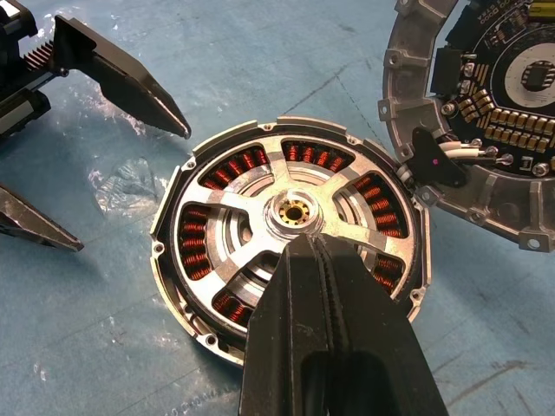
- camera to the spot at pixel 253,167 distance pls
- 13.7 centimetres
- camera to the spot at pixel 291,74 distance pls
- 21.1 centimetres
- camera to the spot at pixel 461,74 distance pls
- 10.5 centimetres
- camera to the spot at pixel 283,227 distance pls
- 11.2 centimetres
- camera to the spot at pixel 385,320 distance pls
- 6.4 centimetres
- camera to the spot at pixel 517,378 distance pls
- 12.3 centimetres
